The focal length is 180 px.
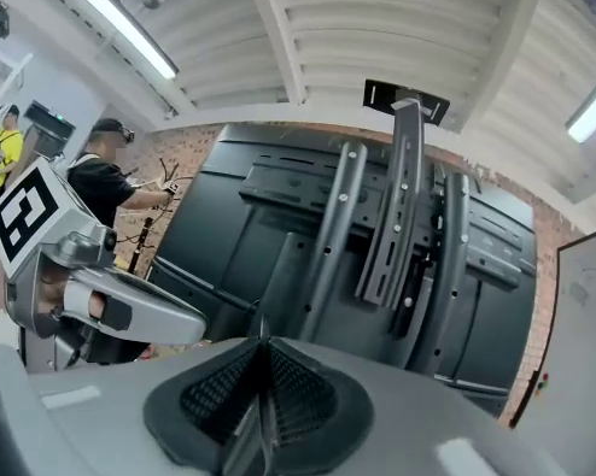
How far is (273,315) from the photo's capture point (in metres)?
0.318

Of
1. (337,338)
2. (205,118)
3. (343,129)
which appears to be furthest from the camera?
(205,118)

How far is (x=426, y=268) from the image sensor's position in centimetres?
30.9

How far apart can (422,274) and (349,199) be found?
0.193 meters

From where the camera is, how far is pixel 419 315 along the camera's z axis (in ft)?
0.934

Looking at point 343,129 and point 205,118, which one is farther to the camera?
point 205,118

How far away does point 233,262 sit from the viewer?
391 millimetres

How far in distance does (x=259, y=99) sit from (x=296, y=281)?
2136mm

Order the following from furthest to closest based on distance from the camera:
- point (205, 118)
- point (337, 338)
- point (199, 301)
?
point (205, 118)
point (199, 301)
point (337, 338)

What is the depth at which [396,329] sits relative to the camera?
285mm

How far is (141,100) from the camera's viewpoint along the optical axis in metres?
1.524

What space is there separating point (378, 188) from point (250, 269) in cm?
30.9

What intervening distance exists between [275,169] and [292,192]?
76 millimetres

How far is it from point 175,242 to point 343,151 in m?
0.472

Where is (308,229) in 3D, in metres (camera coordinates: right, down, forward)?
(0.022, -0.018, 0.382)

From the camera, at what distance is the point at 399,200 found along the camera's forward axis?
32.8 cm

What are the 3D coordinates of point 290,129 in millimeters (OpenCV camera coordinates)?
(-17, -354, 553)

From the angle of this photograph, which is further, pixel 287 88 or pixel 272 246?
pixel 287 88

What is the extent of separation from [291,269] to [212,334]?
221 mm

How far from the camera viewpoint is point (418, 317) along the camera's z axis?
284mm

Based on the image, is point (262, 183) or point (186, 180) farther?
point (186, 180)

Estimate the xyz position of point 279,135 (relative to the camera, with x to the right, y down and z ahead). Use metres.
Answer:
(-0.052, -0.330, 0.546)

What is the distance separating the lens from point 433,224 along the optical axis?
1.012 ft
